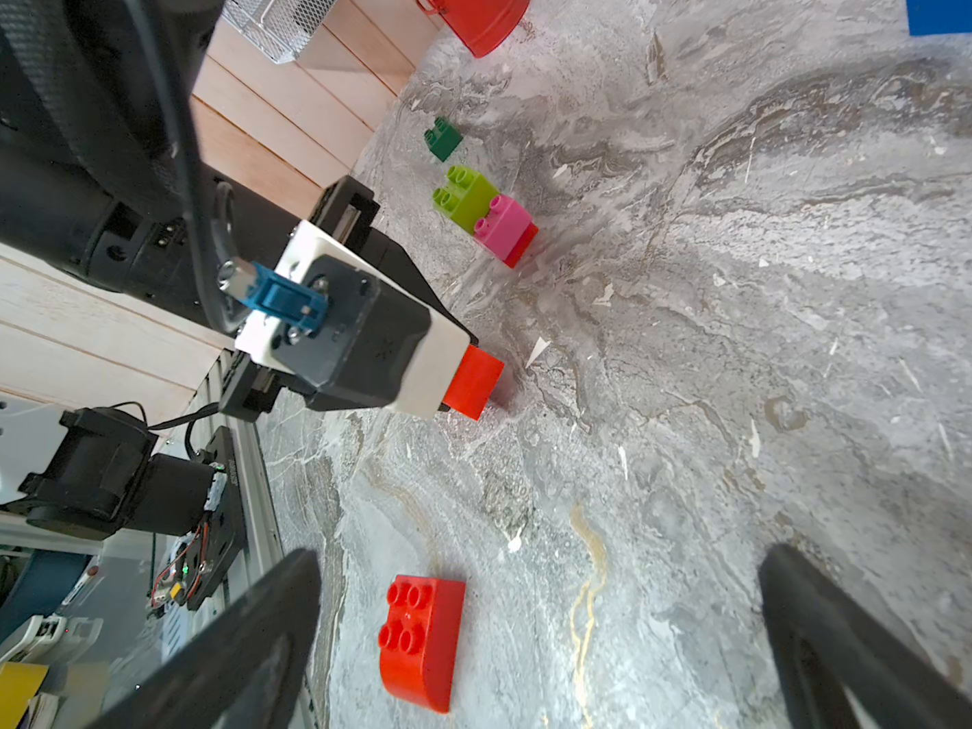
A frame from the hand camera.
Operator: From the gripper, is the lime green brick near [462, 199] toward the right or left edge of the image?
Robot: Left
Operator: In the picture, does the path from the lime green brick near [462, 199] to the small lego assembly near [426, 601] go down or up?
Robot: Down
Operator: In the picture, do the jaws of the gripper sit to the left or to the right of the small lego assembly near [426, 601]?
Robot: Right
